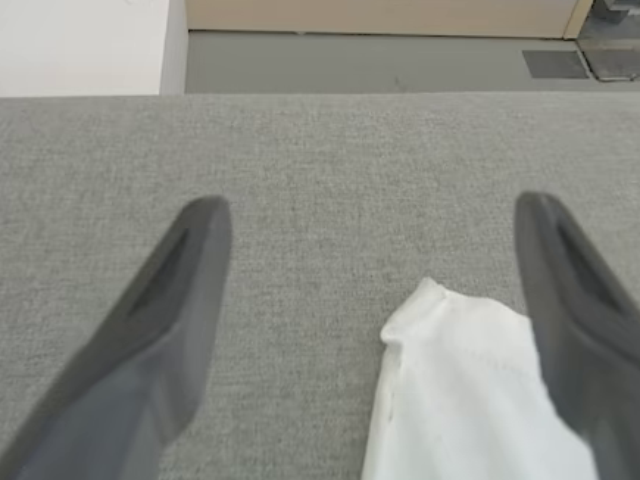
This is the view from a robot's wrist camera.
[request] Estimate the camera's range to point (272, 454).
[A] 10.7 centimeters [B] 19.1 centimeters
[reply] B
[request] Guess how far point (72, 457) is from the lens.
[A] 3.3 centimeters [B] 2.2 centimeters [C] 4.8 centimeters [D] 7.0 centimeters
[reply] D
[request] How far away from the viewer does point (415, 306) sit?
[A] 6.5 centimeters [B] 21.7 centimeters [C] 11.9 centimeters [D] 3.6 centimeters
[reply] B
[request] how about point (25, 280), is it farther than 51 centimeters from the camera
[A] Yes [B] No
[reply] B
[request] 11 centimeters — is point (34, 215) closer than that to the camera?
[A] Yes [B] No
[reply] B
